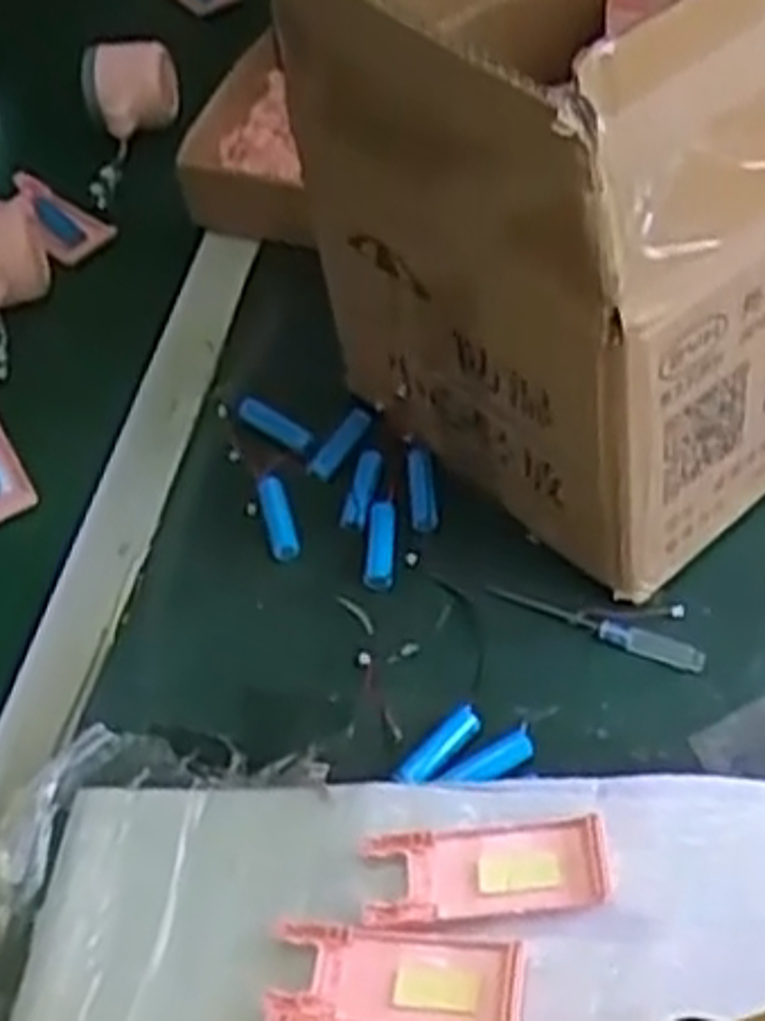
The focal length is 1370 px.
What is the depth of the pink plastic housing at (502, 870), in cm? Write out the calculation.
Edge pixels: (364, 907), (610, 884)
Real size ≈ 10.6 cm
Size in the image = sqrt((610 - 364)^2 + (907 - 884)^2) = 247 px
Distance from the camera = focal length * real size / size in the image = 1370 * 10.6 / 247 = 58.8 cm
